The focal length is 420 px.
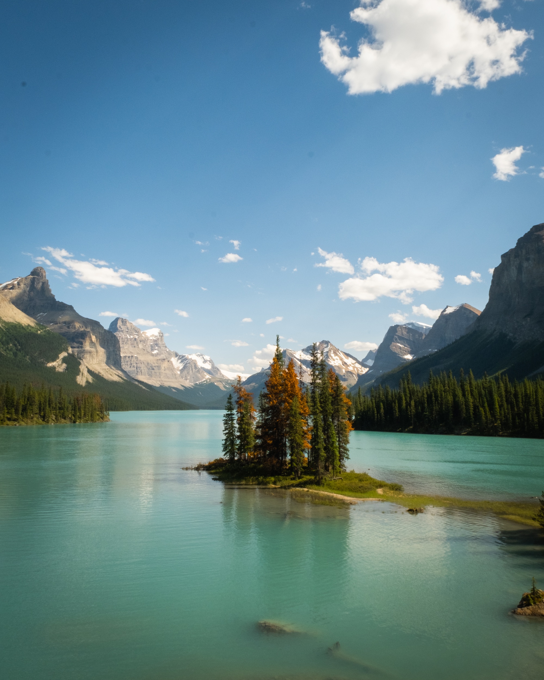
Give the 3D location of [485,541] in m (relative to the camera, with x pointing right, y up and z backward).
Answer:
(14.90, -14.07, -29.58)

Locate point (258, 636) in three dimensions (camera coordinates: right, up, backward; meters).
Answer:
(-0.56, -12.22, -17.48)

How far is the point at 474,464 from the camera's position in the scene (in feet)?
242

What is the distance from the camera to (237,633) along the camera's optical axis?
17750 mm

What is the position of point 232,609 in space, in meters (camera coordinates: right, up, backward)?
(-1.88, -12.71, -20.00)

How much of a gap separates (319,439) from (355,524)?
15193 mm

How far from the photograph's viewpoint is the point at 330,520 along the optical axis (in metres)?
35.6

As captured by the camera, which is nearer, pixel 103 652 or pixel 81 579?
pixel 103 652

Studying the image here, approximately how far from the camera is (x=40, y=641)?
55.7 feet

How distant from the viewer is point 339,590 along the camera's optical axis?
72.7ft

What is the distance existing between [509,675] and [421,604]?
5.70 metres

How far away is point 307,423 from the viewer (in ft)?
176

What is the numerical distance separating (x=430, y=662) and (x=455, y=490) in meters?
38.1

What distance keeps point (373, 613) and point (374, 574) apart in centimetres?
486

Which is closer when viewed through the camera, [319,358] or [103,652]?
[103,652]

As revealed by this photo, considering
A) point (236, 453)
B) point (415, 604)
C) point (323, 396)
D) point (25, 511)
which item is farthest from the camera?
point (236, 453)

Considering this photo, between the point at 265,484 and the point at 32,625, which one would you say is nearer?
the point at 32,625

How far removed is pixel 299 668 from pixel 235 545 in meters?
15.2

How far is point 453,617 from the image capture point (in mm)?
18969

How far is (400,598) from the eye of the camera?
68.9ft

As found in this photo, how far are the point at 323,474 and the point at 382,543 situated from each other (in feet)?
71.8

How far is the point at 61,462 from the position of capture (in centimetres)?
7100

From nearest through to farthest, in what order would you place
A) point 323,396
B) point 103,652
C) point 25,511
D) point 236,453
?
1. point 103,652
2. point 25,511
3. point 323,396
4. point 236,453
